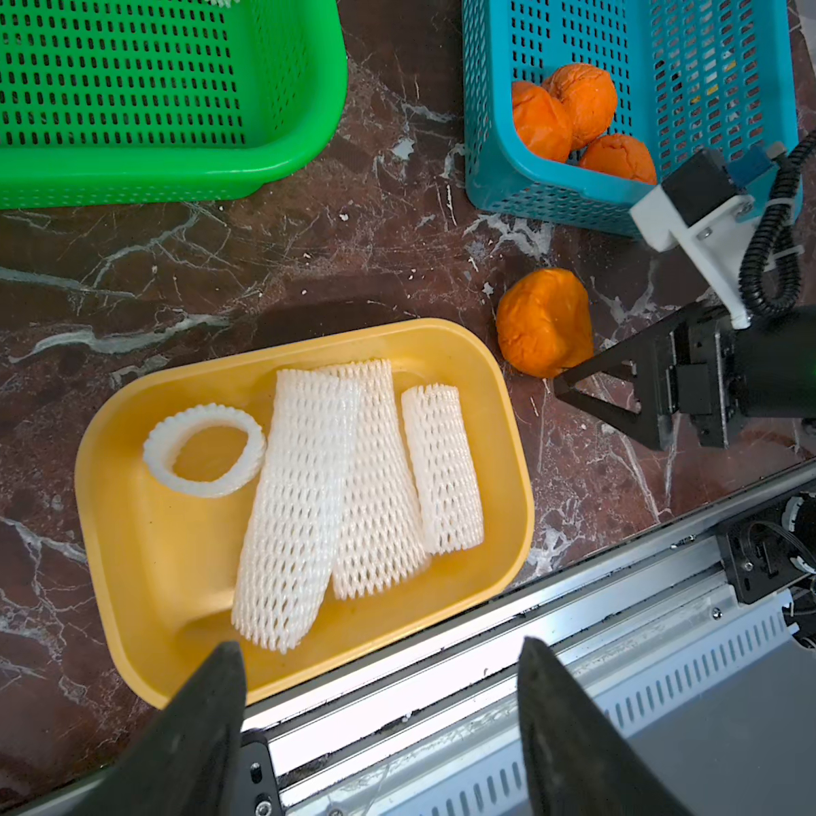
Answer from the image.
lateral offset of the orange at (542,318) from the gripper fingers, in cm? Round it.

right: 12 centimetres

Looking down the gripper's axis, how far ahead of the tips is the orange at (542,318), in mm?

256 millimetres

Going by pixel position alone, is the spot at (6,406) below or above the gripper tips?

above

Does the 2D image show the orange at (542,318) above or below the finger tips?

above

